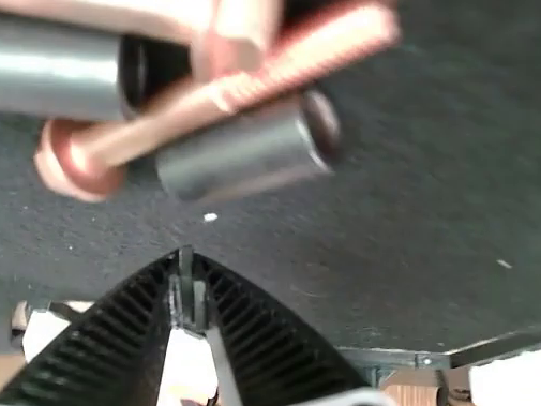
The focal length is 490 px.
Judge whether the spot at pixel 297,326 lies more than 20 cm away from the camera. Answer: no
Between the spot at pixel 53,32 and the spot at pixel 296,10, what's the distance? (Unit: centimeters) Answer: 4.1 cm
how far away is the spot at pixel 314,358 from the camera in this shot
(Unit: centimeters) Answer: 9.2 cm
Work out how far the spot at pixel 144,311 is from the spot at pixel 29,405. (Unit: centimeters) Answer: 3.1 cm
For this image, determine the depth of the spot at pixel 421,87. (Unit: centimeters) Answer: 9.4 cm
